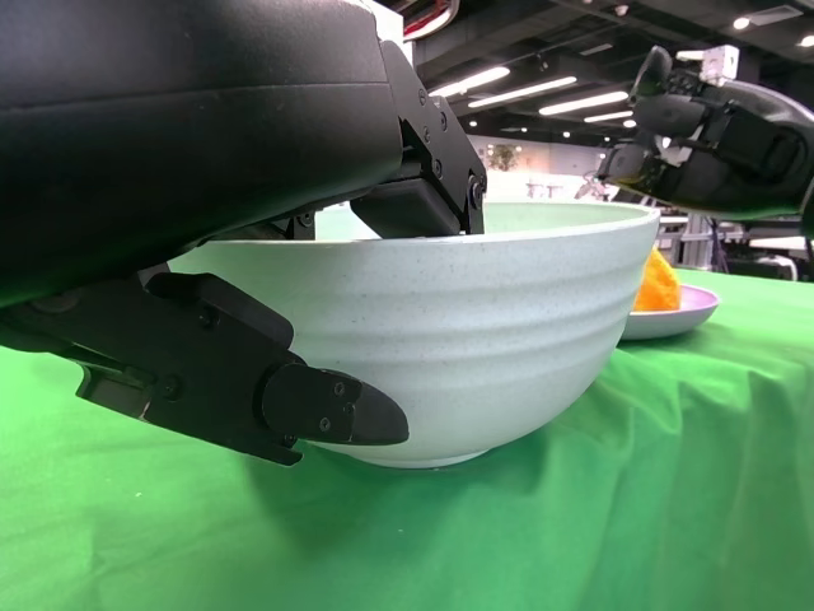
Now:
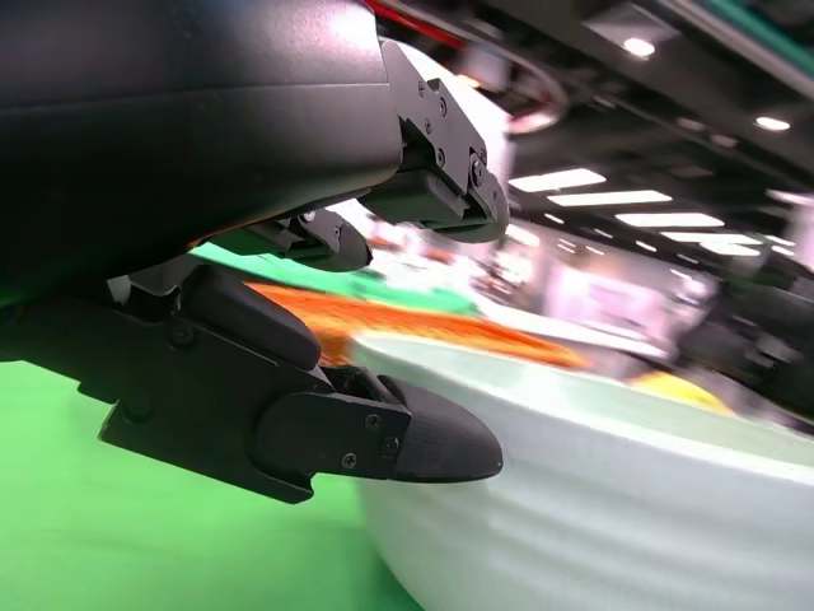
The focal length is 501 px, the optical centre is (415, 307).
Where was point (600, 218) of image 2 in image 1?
[515, 113]
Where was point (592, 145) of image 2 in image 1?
[492, 38]
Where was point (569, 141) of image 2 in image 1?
[469, 38]
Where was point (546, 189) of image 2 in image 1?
[455, 92]
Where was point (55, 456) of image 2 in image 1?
[35, 400]
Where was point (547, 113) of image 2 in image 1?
[445, 13]
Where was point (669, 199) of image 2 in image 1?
[576, 80]
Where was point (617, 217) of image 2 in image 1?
[531, 109]
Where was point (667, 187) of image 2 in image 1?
[572, 69]
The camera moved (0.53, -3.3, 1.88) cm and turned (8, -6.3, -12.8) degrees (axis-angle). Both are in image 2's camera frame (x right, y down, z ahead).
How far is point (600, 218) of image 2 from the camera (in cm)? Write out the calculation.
In image 1: (515, 113)
Lens distortion: small
Without the rotation = (515, 113) rotated by (-8, 6.3, 12.8) degrees = (601, 217)
Parallax in x = 601 - 600 = 1 px, too small to triangulate
Depth by eye ≈ 622.6 cm
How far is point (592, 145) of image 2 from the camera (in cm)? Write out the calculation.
In image 1: (492, 38)
Lens distortion: small
Without the rotation = (492, 38) rotated by (-8, 6.3, 12.8) degrees = (592, 144)
Parallax in y = 144 - 145 = -1 px, too small to triangulate
Depth by eye ≈ 594.2 cm
